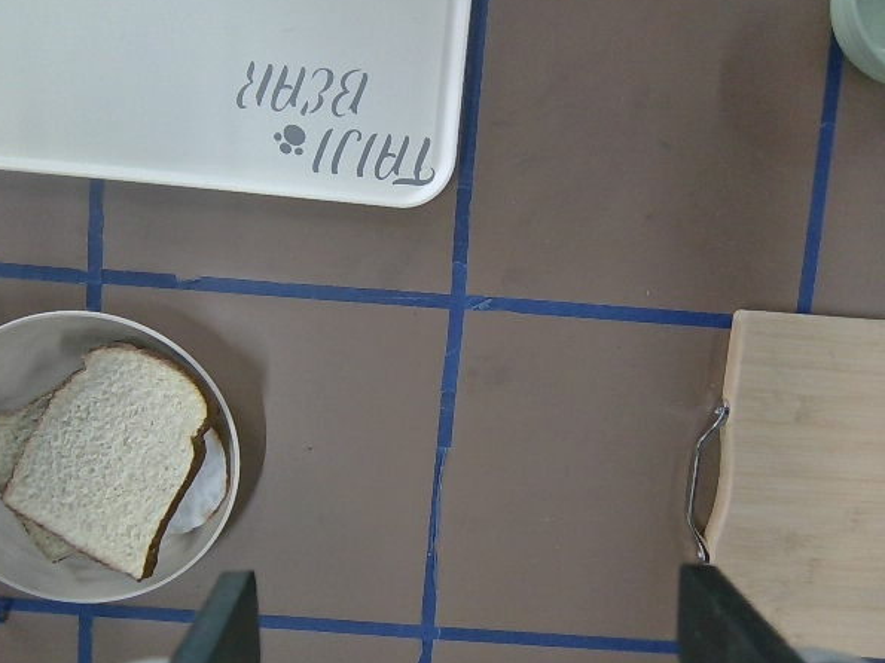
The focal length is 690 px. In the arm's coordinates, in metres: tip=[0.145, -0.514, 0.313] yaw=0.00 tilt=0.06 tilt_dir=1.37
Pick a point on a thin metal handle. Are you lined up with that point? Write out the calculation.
Thin metal handle: pixel (722, 412)
Spot straight below the gripper: (425, 394)
Offset right in the image: about 0.200 m
Offset up in the image: about -0.015 m
Image right, in the arm's axes = (cos(yaw), sin(yaw)) = (cos(0.00), sin(0.00)) = (1.000, 0.000)
Image up, in the arm's axes = (-sin(yaw), cos(yaw)) = (0.000, 1.000)
Move = offset right * image right + offset up * image up = 0.200 * (1.000, 0.000) + (-0.015) * (0.000, 1.000) = (0.200, -0.015) m
Goal = tip + move = (0.145, -0.514) + (0.200, -0.015) = (0.345, -0.529) m
Distance to move = sqrt(0.200^2 + (-0.015)^2) = 0.201 m
Lined up (within 0.02 m)? 0.201 >= 0.02, so no
